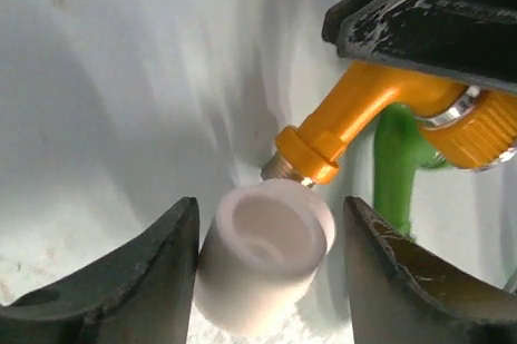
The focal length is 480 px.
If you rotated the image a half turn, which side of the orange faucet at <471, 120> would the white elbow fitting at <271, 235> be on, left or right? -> right
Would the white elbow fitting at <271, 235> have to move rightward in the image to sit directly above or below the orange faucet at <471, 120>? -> yes
